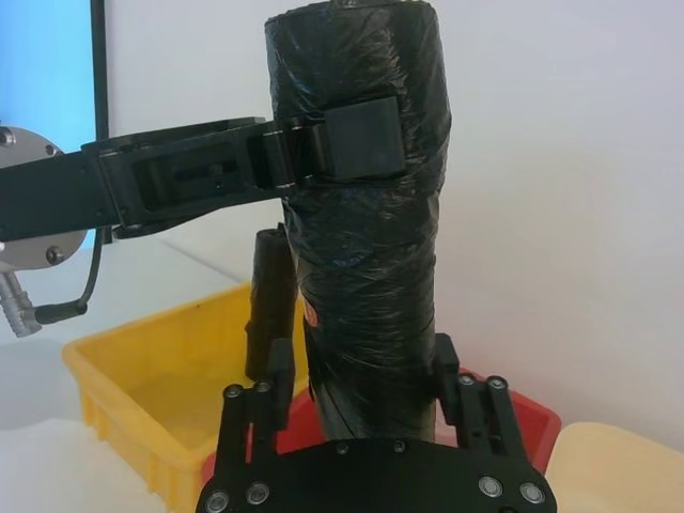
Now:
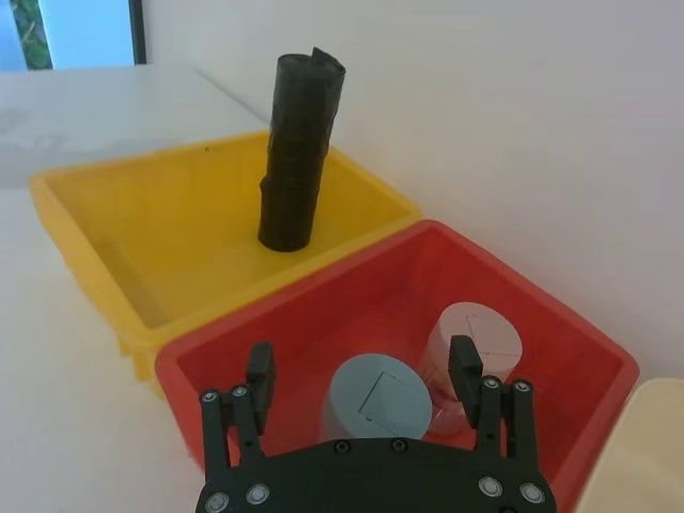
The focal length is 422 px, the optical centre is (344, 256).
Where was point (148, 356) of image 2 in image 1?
[191, 473]
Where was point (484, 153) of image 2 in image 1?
hidden
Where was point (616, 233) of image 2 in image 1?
[521, 325]
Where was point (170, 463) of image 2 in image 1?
out of view
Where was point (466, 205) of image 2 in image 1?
hidden
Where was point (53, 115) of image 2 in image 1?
[43, 295]
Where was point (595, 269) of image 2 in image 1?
[516, 355]
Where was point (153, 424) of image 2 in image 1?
out of view
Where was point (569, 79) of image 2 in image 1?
[460, 225]
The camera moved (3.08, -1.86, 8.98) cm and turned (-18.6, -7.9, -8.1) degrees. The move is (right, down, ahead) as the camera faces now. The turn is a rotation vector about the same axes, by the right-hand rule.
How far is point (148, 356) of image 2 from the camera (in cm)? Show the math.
Match in image 1: (191, 473)
Lens distortion: small
Corrected for the turn = (191, 473) rotated by (18.6, 7.9, 8.1) degrees = (249, 299)
Shift in x = 249 - 148 = 101 px
Pixels from centre = 249 - 344 = -95 px
Depth = (focal length * move right - pixels from centre * move ahead) / shift = (422 * 3.08 - (-95) * 8.98) / 101 = (1299.76 - (-853.1)) / 101 = 2152.86 / 101 = 21.3 cm
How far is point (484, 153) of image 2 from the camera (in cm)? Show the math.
Match in image 1: hidden, so can't triangulate
Estimated depth ~ 36.4 cm
